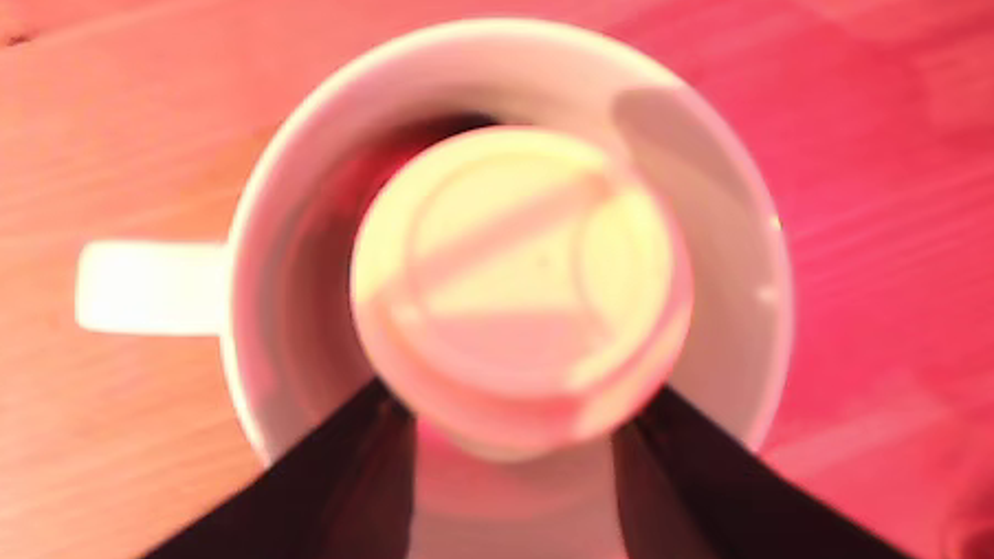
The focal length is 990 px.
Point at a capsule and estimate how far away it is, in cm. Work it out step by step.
Location: (517, 289)
Opposite edges: (407, 402), (632, 176)
Size in the image = √((632 − 407)² + (402 − 176)²) = 319 px
Real size ≈ 3.3 cm
Distance from the camera = focal length × real size / size in the image = 990 × 3.3 / 319 = 10.2 cm
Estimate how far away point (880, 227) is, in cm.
22.9
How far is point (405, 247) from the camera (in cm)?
10.1
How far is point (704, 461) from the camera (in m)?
0.10
